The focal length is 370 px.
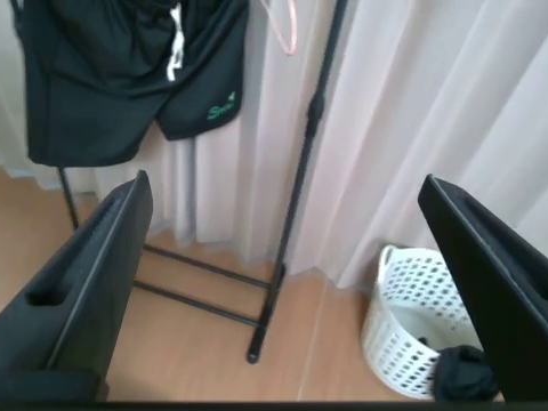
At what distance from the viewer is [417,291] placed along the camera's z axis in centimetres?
134.5

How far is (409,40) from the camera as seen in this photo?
0.840 m

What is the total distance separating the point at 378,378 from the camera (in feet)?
4.015

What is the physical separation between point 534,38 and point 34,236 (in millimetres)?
1676

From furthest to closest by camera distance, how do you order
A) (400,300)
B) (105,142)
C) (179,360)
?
(400,300) → (179,360) → (105,142)

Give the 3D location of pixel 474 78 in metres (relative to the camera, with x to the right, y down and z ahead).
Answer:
(0.445, -0.284, 0.836)

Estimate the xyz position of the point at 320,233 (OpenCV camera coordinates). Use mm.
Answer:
(167, 101, 1355)

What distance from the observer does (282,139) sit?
1105 millimetres

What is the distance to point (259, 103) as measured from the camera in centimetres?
98.7

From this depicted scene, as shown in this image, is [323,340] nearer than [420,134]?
No

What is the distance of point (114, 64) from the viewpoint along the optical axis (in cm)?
73.1

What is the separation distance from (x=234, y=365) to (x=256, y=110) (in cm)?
79.8

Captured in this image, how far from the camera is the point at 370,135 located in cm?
104.4

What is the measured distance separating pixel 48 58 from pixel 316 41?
0.586m

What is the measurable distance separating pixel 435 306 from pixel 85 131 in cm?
125.3

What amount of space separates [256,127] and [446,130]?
1.620 feet

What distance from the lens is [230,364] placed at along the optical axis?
1.183m

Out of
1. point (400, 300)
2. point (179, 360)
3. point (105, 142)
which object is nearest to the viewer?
point (105, 142)

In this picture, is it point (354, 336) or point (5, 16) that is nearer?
point (5, 16)

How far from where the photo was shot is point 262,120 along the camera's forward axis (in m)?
1.023

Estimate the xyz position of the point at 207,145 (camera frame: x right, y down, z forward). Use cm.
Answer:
(-20.7, -18.6, 114.2)

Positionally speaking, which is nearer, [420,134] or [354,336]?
[420,134]

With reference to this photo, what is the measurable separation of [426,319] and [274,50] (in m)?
1.077
